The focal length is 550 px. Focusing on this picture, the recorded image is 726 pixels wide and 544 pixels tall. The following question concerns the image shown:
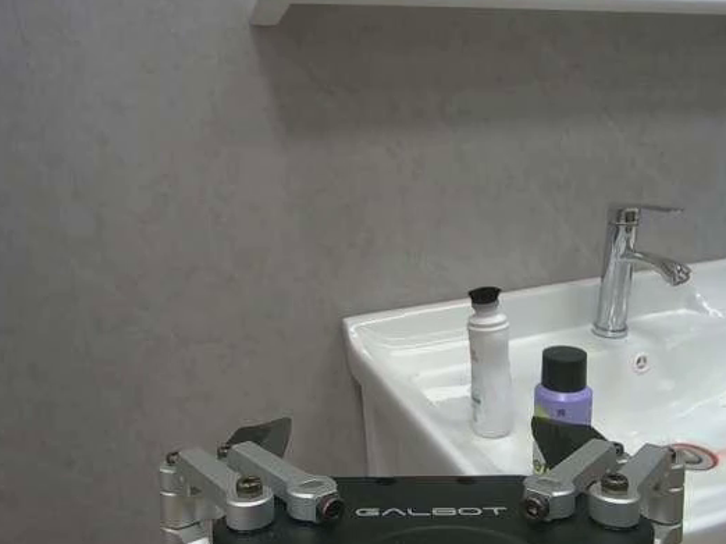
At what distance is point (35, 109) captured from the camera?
59.5cm

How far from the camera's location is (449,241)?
0.76 metres

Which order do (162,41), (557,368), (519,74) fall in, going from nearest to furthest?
(557,368), (162,41), (519,74)

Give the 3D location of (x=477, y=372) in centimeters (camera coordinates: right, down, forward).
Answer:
(11.0, 9.6, 51.1)

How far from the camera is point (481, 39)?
2.357 feet

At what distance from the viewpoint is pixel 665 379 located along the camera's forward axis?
29.08 inches

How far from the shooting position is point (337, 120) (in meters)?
0.68

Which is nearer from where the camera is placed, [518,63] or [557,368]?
[557,368]

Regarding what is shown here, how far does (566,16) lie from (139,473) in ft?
2.70

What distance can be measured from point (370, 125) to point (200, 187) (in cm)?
22.0

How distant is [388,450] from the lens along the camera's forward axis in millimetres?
679

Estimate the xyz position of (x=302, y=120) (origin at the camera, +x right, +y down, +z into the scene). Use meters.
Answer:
(-0.072, -0.182, 0.672)

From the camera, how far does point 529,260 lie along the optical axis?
2.617 feet

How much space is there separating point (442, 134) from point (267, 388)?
406mm

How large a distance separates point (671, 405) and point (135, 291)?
28.28 inches

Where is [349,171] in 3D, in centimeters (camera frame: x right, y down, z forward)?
(-1.5, -12.5, 69.9)

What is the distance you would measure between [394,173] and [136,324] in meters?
0.37

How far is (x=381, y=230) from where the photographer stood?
0.72 meters

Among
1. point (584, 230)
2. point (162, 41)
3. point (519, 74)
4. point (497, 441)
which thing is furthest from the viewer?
point (584, 230)

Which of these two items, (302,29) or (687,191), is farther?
(687,191)

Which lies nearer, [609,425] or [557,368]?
[557,368]

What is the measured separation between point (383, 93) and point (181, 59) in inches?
9.33

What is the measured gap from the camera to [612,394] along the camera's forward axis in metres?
0.71
